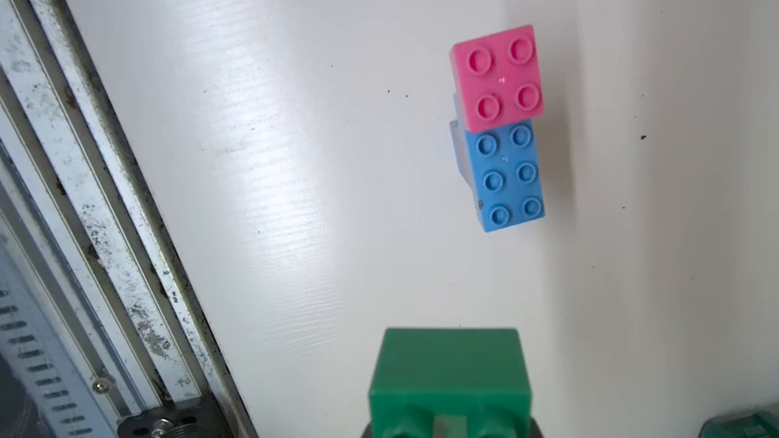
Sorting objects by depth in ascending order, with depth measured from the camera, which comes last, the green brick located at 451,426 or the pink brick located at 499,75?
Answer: the pink brick
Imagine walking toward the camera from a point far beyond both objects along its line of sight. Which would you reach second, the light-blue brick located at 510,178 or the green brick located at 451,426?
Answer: the green brick
